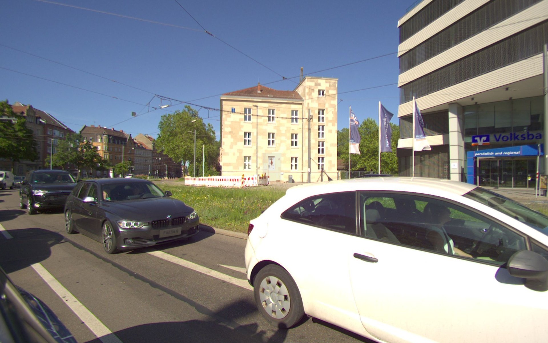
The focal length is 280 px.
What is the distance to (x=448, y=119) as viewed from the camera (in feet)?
93.6

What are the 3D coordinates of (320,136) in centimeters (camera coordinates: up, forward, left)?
(497, 4272, -756)

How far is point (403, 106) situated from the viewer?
1350 inches

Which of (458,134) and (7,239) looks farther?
(458,134)

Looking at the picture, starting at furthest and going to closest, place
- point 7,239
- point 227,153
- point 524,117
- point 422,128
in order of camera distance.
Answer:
point 227,153, point 524,117, point 422,128, point 7,239

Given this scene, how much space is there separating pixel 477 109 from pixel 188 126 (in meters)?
54.7

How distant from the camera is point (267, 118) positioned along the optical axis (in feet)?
140

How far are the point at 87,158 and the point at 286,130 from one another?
5595 cm

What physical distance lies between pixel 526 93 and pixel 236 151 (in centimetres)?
3249

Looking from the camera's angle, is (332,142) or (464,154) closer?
(464,154)

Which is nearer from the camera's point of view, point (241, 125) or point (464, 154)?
point (464, 154)

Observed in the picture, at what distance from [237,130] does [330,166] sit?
48.7 ft

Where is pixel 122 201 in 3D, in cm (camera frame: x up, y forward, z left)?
(-62, 591, 305)

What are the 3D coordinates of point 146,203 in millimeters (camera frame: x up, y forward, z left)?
(-682, 6004, 2607)

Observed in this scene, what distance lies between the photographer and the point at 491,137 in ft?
91.2

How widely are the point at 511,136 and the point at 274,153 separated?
2729 cm

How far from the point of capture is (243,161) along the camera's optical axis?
4197 centimetres

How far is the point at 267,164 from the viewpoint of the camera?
42956mm

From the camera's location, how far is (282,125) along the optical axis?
4314cm

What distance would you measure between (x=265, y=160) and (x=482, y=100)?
26650 mm

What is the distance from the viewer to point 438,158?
107 feet

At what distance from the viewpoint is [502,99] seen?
1056 inches

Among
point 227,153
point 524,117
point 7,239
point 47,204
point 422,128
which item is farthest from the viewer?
point 227,153
